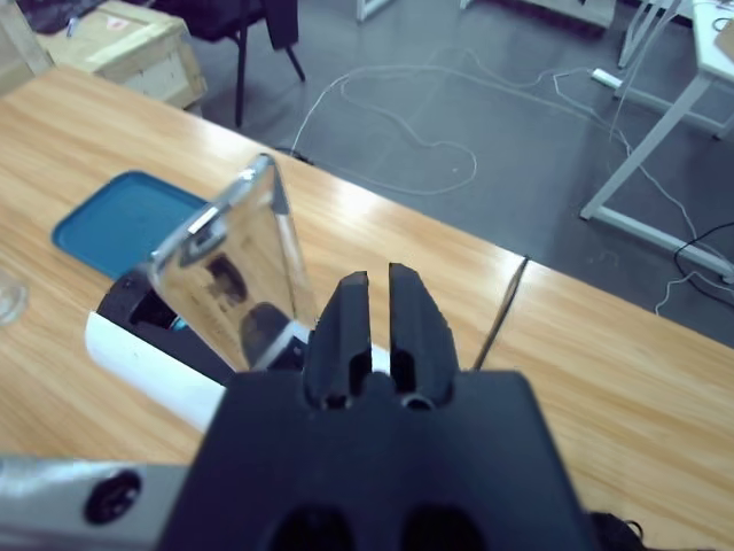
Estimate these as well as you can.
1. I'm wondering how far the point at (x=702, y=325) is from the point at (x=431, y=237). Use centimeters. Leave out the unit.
156
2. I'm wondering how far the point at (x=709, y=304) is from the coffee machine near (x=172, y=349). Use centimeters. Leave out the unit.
202
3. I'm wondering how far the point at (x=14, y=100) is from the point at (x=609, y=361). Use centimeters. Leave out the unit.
115
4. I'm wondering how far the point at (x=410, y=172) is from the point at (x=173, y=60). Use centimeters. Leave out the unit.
105
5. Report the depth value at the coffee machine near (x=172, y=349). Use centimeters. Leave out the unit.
21
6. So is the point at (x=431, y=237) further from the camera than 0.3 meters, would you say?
Yep
